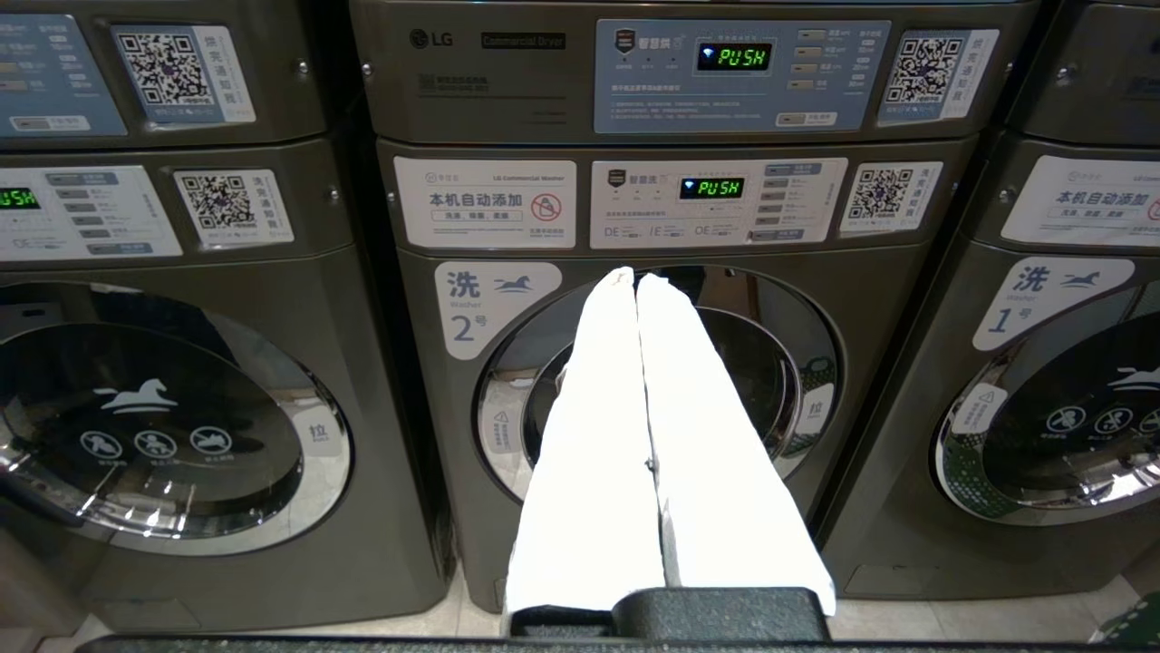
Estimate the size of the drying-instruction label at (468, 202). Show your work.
Actual size ≈ 18.9 cm
Endpoints: (400, 201), (575, 205)
Size in pixels = sqrt((575 - 400)^2 + (205 - 201)^2) = 175 px
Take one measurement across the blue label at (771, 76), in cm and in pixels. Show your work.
Actual size ≈ 27.7 cm
Endpoints: (596, 76), (874, 77)
Size in pixels = sqrt((874 - 596)^2 + (77 - 76)^2) = 278 px
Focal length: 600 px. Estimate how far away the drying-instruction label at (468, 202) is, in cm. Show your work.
Distance from the camera = focal length * actual size / size in pixels = 600 * 18.9 / 175 = 64.8 cm
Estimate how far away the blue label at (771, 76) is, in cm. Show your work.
Distance from the camera = focal length * actual size / size in pixels = 600 * 27.7 / 278 = 59.8 cm
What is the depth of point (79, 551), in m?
0.997
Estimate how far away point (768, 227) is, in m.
0.679
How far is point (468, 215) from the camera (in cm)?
65.0
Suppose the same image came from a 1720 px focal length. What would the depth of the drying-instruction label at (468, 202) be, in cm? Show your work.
Distance from the camera = focal length * actual size / size in pixels = 1720 * 18.9 / 175 = 185.8 cm
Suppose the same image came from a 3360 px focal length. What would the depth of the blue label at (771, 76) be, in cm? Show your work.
Distance from the camera = focal length * actual size / size in pixels = 3360 * 27.7 / 278 = 334.8 cm
